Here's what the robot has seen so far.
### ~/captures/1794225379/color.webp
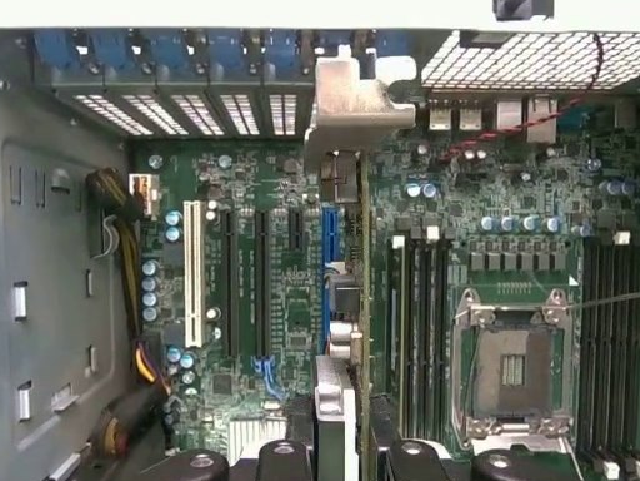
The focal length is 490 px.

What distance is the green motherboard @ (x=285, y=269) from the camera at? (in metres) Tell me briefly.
The camera is 0.301m from the green motherboard @ (x=285, y=269).

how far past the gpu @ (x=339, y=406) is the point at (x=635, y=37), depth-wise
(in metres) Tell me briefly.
The point at (x=635, y=37) sits 0.064m further back.

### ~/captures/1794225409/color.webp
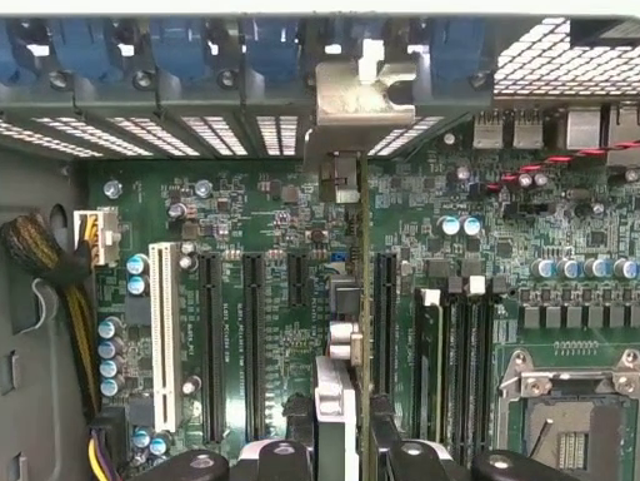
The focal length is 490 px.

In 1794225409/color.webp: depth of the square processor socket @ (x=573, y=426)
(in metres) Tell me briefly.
0.240m.

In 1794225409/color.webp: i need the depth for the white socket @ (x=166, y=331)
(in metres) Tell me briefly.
The camera is 0.217m from the white socket @ (x=166, y=331).

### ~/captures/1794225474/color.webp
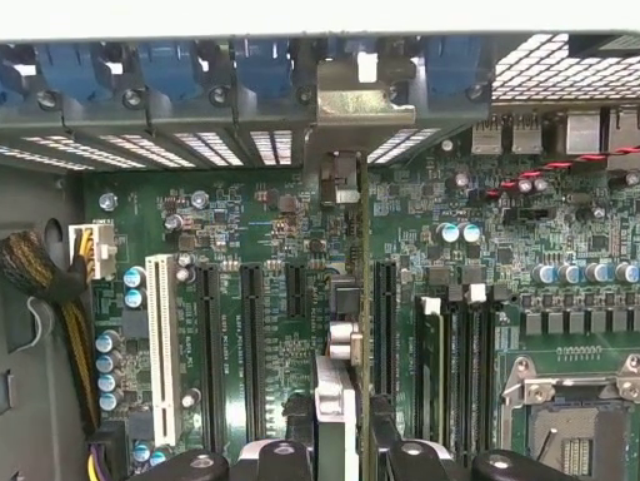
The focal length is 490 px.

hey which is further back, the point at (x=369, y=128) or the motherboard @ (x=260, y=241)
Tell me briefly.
The motherboard @ (x=260, y=241) lies farther out.

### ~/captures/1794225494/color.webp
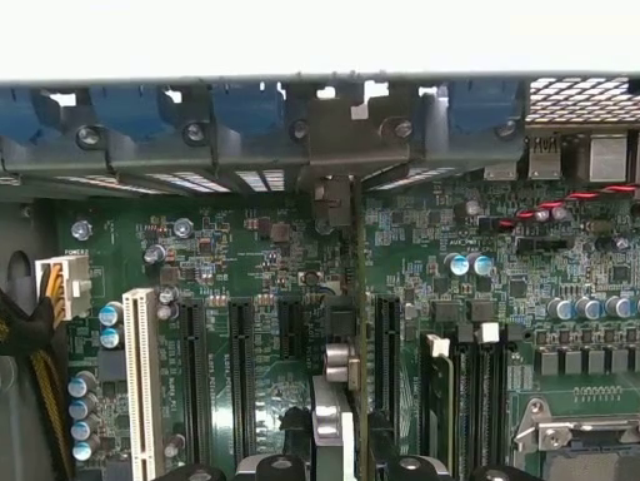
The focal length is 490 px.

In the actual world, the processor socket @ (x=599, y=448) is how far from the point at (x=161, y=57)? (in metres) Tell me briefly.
About 0.244m.

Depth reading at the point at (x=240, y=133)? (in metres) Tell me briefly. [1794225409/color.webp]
I'd say 0.161m.

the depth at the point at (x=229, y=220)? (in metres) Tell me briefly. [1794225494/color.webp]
Looks like 0.205m.

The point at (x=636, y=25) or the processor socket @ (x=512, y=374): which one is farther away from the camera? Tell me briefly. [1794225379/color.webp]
The processor socket @ (x=512, y=374).

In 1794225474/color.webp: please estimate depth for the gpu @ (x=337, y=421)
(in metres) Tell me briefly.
Somewhere near 0.130m.

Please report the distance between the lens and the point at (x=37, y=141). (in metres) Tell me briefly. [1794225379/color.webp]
Approximately 0.194m.

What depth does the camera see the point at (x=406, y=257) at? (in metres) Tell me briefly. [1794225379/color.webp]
0.298m, roughly.

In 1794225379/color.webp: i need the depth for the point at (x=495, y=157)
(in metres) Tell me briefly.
0.308m from the camera.

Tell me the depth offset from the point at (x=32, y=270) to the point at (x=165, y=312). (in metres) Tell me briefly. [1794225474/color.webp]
The point at (x=165, y=312) is 0.057m farther back.

